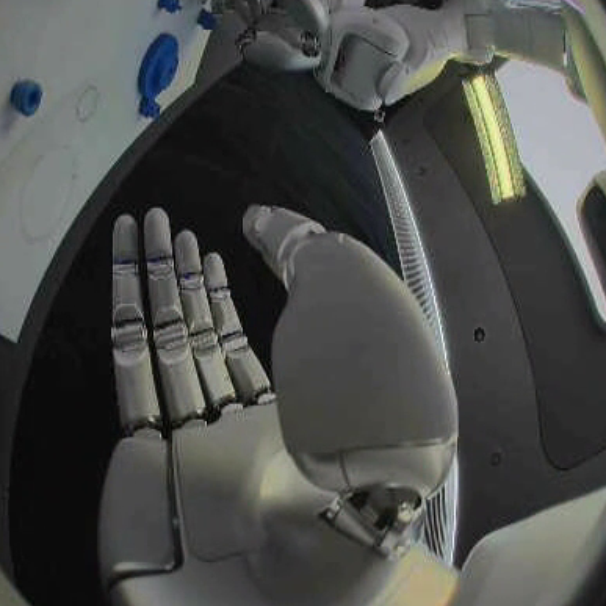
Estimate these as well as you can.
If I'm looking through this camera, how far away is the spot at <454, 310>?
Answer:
around 4.3 feet
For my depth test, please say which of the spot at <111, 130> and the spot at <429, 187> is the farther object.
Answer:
the spot at <429, 187>
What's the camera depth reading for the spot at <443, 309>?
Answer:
around 4.5 feet
